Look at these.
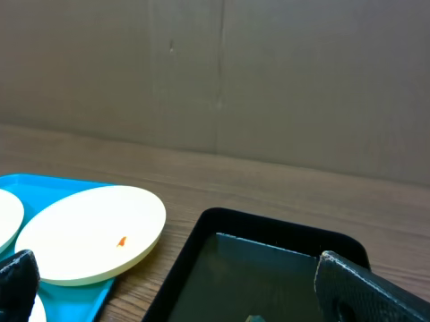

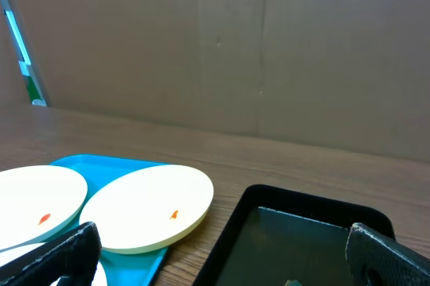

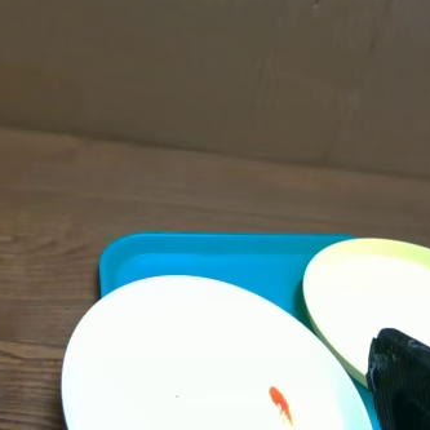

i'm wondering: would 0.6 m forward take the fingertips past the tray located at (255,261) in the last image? Yes
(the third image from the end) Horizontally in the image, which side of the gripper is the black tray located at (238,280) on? right
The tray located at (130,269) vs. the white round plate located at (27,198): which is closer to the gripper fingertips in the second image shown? tray
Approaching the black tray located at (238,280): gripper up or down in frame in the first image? down
